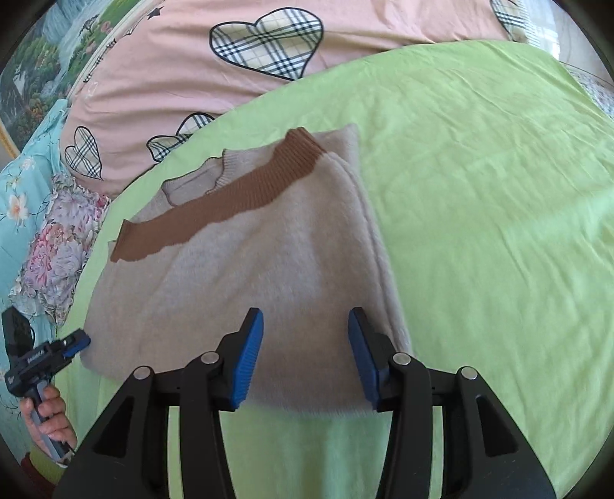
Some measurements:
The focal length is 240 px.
<question>camera to the surface at (x=437, y=139) longer than camera to the surface at (x=281, y=327)? Reply YES or NO.</question>
<answer>YES</answer>
<question>distance from camera to the surface at (x=111, y=210)? Reply in plain English.</question>
<answer>I'd say 504 mm.</answer>
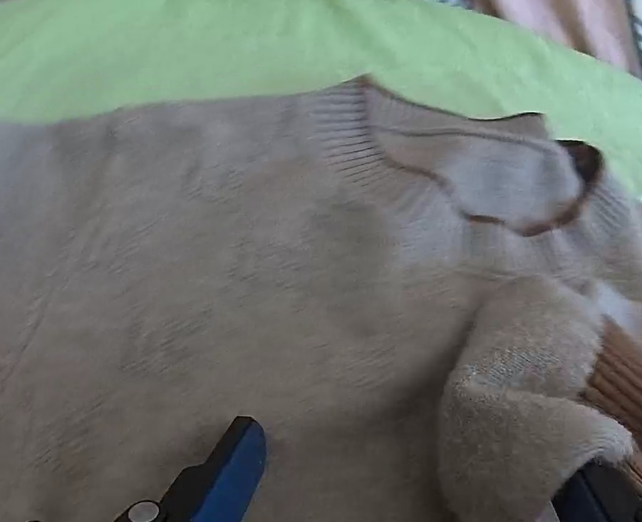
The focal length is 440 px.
<question>camera to the surface at (x=122, y=336) longer than camera to the surface at (x=328, y=169)? Reply YES or NO.</question>
<answer>NO</answer>
<question>distance from camera to the surface at (x=188, y=379)? Reply in plain English.</question>
<answer>I'd say 131 mm.</answer>
